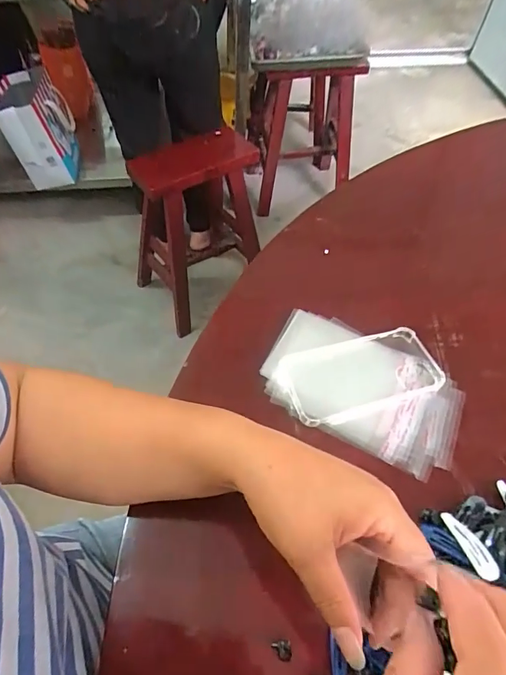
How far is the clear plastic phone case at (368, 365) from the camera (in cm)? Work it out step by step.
Edge pixels: (272, 399), (433, 358)
Actual span: about 14.5 cm
Span in pixels = sqrt((433 - 272)^2 + (399 - 358)^2) = 166 px
Focal length: about 430 px
Distance = focal length * actual span / span in pixels = 430 * 14.5 / 166 = 37.6 cm
